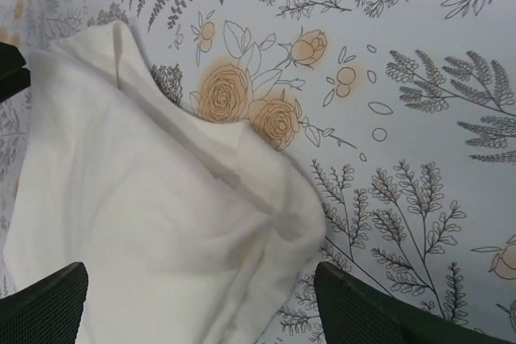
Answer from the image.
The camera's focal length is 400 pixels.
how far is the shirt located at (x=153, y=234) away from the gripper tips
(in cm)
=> roughly 8.2 cm
